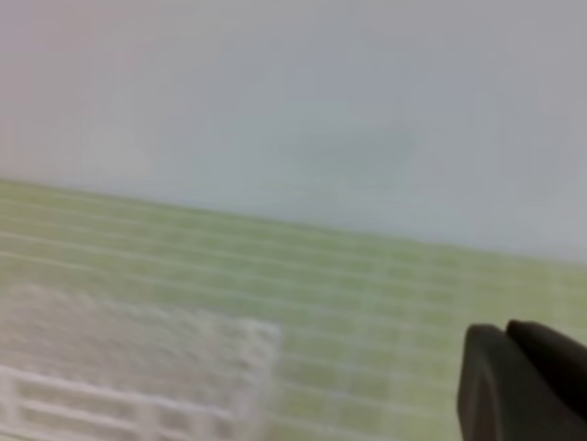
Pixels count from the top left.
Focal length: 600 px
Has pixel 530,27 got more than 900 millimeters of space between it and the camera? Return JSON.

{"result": false}

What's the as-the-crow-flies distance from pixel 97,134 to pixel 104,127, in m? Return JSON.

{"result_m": 0.015}

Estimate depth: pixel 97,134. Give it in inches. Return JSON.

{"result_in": 30.7}

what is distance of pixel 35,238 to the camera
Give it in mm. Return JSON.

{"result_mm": 772}

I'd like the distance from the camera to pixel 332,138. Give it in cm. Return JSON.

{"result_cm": 70.9}

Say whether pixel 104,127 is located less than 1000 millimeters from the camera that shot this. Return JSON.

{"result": true}

